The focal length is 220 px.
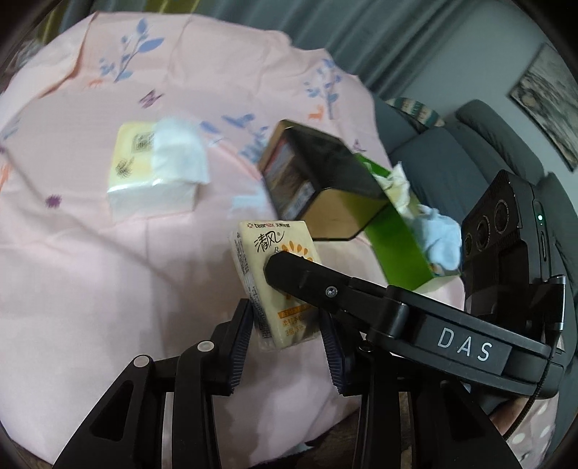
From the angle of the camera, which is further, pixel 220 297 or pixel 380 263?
pixel 380 263

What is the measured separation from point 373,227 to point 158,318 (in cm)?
32.0

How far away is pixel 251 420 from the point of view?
0.445ft

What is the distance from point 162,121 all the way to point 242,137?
17.7 cm

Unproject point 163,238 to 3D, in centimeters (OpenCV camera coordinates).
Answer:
(-11.8, -0.8, 19.1)

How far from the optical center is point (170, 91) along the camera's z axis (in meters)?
0.349

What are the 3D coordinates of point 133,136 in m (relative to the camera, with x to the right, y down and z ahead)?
(-0.163, -0.117, 0.173)

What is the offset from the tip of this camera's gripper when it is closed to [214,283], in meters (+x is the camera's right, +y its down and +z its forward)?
(-0.066, -0.001, 0.063)

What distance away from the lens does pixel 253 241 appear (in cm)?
11.5

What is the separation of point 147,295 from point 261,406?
129 mm

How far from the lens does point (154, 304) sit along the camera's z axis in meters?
0.154

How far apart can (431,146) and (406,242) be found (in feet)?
2.444

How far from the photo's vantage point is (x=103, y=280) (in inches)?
5.47

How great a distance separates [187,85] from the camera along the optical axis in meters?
0.384

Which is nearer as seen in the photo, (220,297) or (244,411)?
(244,411)

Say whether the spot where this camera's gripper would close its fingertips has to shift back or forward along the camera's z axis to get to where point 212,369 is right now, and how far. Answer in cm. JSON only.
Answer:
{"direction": "back", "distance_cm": 6.8}

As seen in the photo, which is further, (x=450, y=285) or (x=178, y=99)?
(x=450, y=285)

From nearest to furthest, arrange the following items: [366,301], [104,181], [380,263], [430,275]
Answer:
[366,301], [104,181], [430,275], [380,263]

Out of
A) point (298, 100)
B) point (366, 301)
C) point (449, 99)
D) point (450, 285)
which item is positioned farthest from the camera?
point (449, 99)

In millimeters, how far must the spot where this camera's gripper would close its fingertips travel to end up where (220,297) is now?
83

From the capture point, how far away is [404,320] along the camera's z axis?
51mm

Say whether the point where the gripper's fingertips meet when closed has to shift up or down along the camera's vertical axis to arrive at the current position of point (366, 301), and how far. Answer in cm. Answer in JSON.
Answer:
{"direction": "up", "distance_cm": 1.8}

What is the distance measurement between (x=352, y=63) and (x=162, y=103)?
108.8 cm

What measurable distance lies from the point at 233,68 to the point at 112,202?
497 mm

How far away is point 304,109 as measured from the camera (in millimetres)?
536

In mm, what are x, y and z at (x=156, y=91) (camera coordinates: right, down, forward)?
(-256, -305, 303)

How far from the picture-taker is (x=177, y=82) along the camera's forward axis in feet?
1.219
